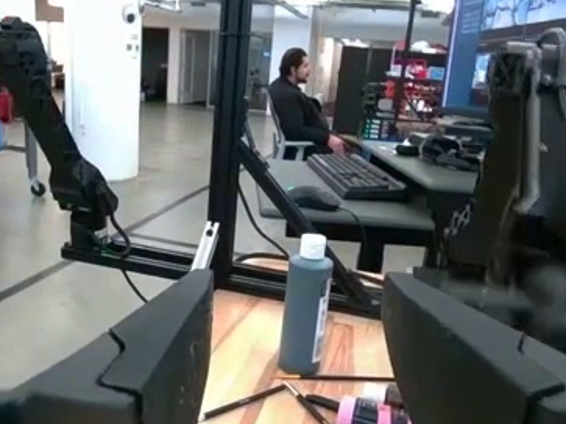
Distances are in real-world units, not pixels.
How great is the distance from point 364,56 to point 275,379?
15.663 feet

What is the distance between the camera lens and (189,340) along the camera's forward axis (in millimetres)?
82

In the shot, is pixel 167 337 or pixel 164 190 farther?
pixel 164 190

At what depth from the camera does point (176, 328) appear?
0.249 feet

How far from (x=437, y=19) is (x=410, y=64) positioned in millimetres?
570

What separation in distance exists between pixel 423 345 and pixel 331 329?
63.1 cm

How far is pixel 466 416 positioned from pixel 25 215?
386.9 centimetres

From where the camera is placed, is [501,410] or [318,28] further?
[318,28]

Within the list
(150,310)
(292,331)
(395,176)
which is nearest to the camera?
(150,310)

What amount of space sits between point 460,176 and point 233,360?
73.4 cm

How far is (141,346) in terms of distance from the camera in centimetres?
6.9

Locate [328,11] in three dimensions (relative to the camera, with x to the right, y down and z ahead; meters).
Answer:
(0.436, -1.971, 4.987)

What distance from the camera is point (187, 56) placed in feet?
17.07

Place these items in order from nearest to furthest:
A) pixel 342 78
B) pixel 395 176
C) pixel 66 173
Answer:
pixel 66 173 → pixel 395 176 → pixel 342 78

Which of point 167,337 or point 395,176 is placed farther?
point 395,176

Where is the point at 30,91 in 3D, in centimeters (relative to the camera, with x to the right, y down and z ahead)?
(-36.6, -17.5, 70.8)

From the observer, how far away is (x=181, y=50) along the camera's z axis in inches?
203.77

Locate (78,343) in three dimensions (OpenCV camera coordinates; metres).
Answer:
(-0.848, 0.546, 2.054)

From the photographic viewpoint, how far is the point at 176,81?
17.193 feet

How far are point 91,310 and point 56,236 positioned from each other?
3.507ft

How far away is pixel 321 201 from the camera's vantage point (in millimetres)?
1029

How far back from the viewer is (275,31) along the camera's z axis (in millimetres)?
5025

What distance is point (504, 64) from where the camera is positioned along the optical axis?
1.520 feet
